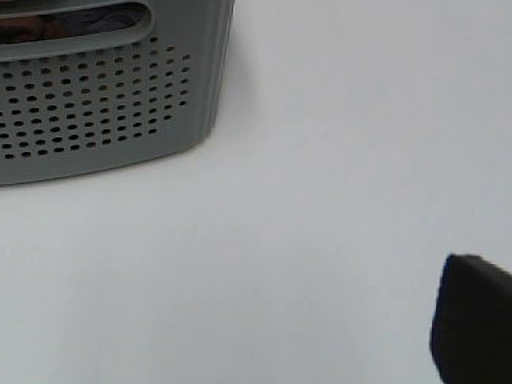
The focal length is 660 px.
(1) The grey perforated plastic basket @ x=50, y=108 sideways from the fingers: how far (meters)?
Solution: Left: 0.069m
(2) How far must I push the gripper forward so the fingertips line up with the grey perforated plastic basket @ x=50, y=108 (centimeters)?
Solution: 26.6cm
